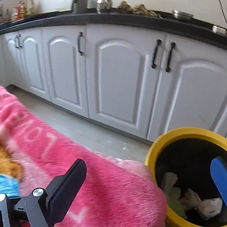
Which of the black countertop at (146, 20) or the yellow-rimmed trash bin at (196, 132) is the shorter distance from the camera? Answer in JSON.
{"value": "yellow-rimmed trash bin"}
Which of the surface at (45, 165) or the surface at (184, 129) is the shorter distance from the camera? Answer in JSON.
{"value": "surface at (45, 165)"}
Which of the surface at (221, 216) or the pink blanket at (102, 199) is the shorter distance from the camera? Answer in JSON.
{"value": "pink blanket at (102, 199)"}
Which of the surface at (31, 167) or the surface at (186, 150) is the shorter distance from the camera? Answer in JSON.
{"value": "surface at (31, 167)"}
Depth to the surface at (21, 152), please. Answer in inches. Answer in JSON.
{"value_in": 9.4}
At what distance from the camera does the surface at (56, 149) appear (inches)? Answer in JSON.
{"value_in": 9.5}
